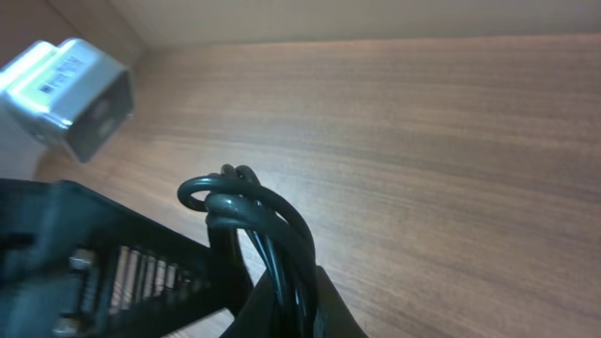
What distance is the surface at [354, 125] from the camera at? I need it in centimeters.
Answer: I'd say 41.9 centimeters.
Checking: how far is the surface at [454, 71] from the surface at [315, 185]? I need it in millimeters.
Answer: Just about 243 millimeters.
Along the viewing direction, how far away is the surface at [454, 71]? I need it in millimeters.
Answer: It's about 406 millimeters away.
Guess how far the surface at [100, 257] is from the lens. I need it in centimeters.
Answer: Somewhere near 10.5 centimeters.
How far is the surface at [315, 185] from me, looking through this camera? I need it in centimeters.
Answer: Around 38.8 centimeters.
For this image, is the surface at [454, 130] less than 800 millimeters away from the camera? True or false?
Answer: true
